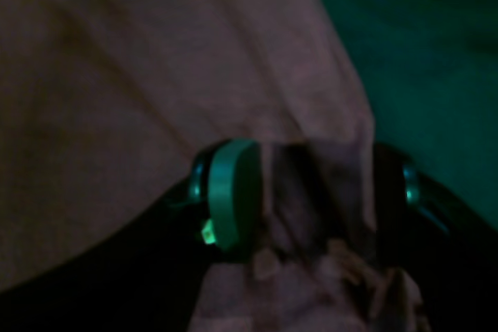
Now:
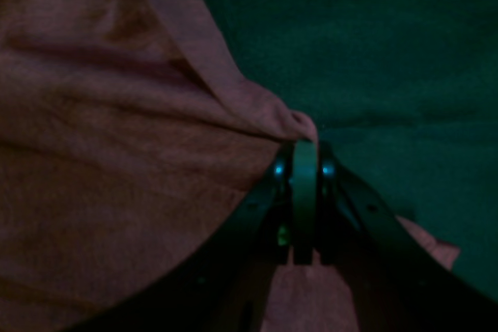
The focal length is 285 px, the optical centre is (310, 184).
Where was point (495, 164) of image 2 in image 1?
out of view
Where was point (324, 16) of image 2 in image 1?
out of view
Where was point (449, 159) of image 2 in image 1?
out of view
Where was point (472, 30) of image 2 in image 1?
out of view
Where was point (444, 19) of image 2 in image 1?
out of view
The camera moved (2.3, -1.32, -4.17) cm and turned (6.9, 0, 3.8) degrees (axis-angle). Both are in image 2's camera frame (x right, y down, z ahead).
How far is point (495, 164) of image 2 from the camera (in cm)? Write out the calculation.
In image 1: out of view, so can't triangulate
Depth by eye ≈ 17.9 cm
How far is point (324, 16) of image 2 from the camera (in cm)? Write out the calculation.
In image 1: out of view, so can't triangulate
Depth by eye ≈ 16.0 cm
